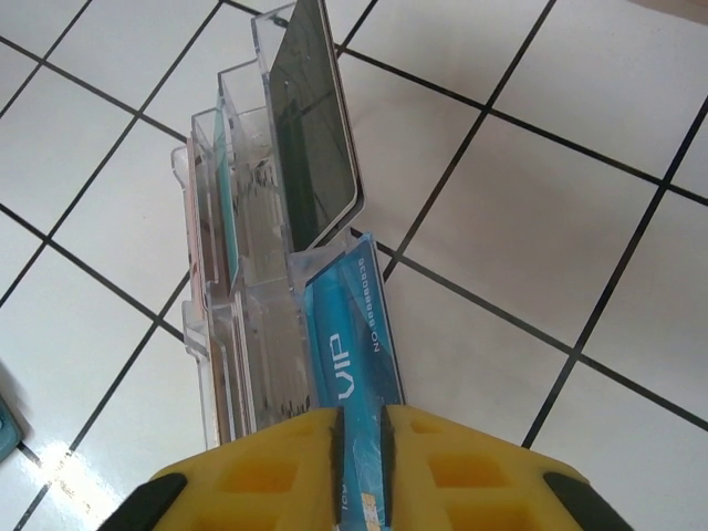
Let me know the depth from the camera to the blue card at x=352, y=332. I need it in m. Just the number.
0.133
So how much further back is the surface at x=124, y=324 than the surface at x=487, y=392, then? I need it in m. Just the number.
0.041
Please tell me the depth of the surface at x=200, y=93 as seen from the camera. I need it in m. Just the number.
0.284
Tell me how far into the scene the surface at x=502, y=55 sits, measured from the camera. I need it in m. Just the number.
0.254
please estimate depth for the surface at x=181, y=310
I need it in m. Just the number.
0.245
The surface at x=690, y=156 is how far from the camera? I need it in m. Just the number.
0.223
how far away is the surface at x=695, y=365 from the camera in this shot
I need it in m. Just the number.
0.200
